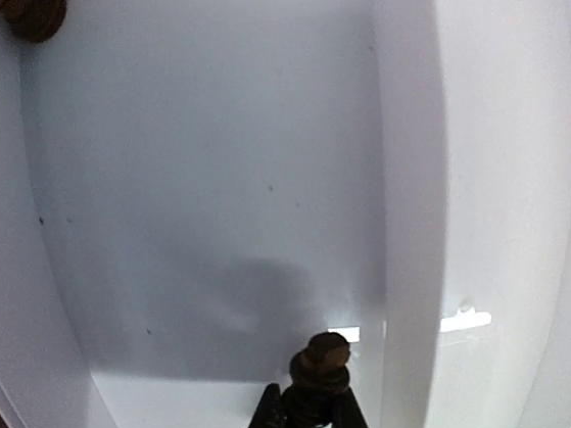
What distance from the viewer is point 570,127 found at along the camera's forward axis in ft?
0.309

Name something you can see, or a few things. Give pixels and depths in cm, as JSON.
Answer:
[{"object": "white tray", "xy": [203, 173], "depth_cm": 8.7}]

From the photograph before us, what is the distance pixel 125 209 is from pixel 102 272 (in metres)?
0.020

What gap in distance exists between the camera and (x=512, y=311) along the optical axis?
10.8 cm

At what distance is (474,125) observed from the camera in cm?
9.1

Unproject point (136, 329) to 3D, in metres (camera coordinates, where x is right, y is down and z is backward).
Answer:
(-0.046, 0.035, -0.094)

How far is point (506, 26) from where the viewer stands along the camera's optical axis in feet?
0.276

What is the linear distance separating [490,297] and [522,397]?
74mm

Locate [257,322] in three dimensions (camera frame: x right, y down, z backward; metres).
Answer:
(-0.008, 0.032, -0.098)

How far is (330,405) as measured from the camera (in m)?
0.080

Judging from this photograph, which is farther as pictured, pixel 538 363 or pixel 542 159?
pixel 538 363

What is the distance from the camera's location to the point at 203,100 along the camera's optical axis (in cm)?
8.2

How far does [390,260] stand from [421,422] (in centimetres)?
7.9

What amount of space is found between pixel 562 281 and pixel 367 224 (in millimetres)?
94

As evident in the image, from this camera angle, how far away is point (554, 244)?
0.104m

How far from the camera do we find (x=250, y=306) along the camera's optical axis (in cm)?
9.6

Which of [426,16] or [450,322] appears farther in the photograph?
[450,322]
